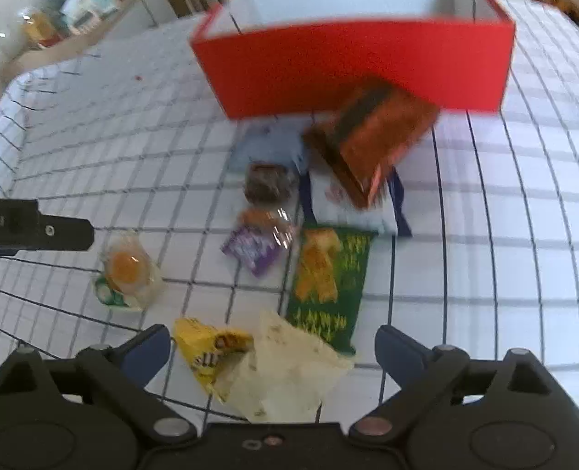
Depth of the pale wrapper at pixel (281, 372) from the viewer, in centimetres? I'd say 17.7 cm.
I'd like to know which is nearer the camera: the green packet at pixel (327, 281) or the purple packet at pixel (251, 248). Should be the green packet.
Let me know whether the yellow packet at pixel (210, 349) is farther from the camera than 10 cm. yes
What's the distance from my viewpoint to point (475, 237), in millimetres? Roughly 229 mm.
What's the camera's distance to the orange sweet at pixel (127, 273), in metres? That's 0.247 m.
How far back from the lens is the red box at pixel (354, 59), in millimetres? Somewhere near 254 mm.
